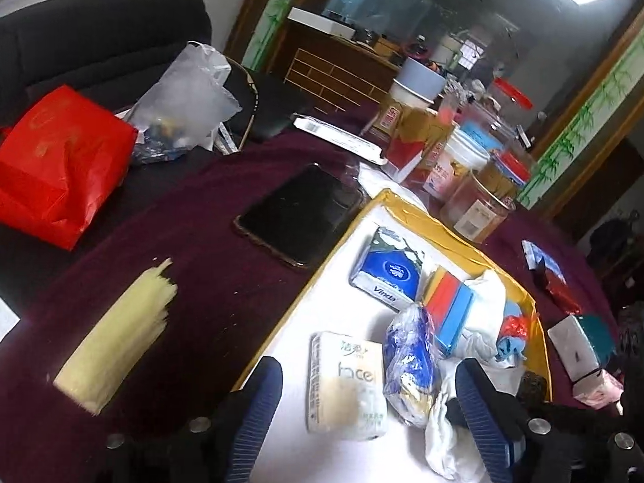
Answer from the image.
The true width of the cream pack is 4.8 cm.
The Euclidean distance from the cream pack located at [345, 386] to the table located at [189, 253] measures 14.2 cm.
